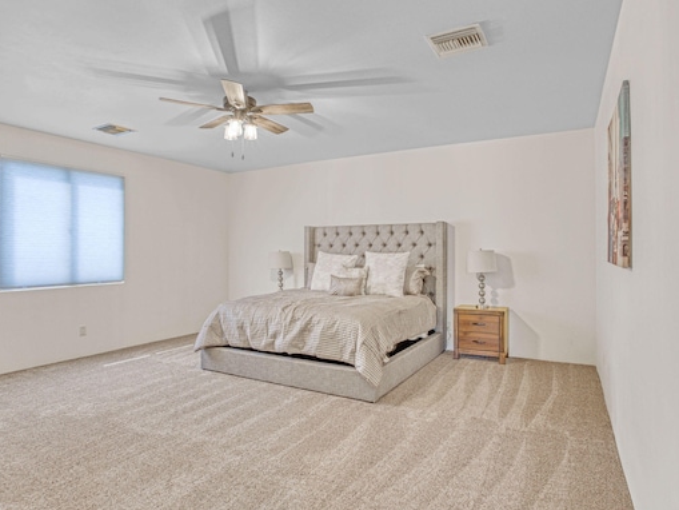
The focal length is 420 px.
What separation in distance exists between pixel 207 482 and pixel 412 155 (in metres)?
4.30

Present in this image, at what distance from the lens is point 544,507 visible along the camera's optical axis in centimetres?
204

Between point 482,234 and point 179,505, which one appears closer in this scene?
point 179,505

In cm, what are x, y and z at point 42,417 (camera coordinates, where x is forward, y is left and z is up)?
(309, 219, -119)

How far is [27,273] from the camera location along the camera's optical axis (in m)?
4.42

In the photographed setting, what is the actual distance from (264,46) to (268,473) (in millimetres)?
2528

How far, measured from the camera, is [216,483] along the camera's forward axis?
2.24m

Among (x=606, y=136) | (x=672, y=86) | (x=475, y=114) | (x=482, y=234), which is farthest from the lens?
(x=482, y=234)

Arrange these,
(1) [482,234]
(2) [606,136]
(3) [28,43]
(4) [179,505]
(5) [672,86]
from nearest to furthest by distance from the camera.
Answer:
(5) [672,86] → (4) [179,505] → (3) [28,43] → (2) [606,136] → (1) [482,234]

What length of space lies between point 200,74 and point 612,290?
3158 millimetres

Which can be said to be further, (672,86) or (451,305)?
(451,305)

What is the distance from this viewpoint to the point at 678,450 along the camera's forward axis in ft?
3.97

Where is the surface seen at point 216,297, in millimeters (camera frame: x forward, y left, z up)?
(6653, 1938, -660)

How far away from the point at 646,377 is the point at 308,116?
11.0 ft

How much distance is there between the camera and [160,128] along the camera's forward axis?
14.4 ft

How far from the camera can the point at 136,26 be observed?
239 centimetres

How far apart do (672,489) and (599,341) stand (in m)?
2.95

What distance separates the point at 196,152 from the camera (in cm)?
545

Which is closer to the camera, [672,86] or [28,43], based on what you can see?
[672,86]

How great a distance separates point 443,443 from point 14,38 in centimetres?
362

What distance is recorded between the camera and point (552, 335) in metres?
4.62

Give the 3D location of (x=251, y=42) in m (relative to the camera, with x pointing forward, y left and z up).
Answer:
(2.58, 0.54, 1.30)

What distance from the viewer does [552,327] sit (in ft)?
15.2
